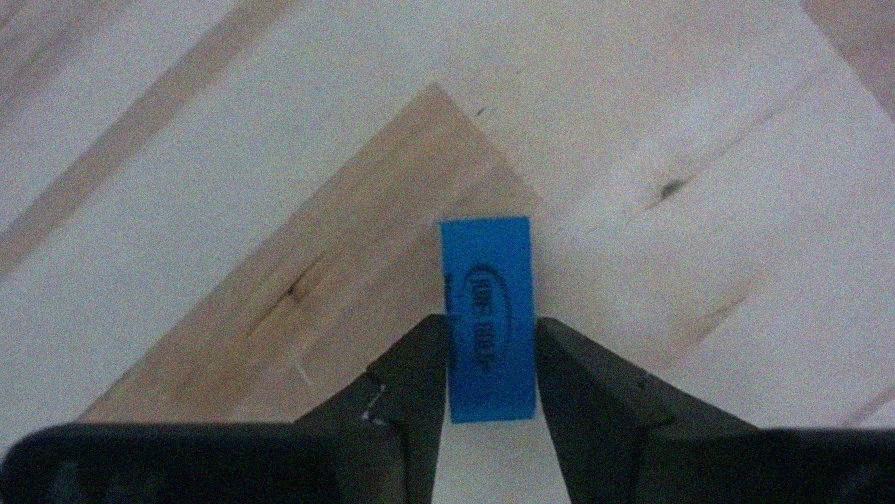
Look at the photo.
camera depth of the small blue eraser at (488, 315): 8.9 cm.
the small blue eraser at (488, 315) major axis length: 4.1 cm.
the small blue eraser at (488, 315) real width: 1.7 cm.
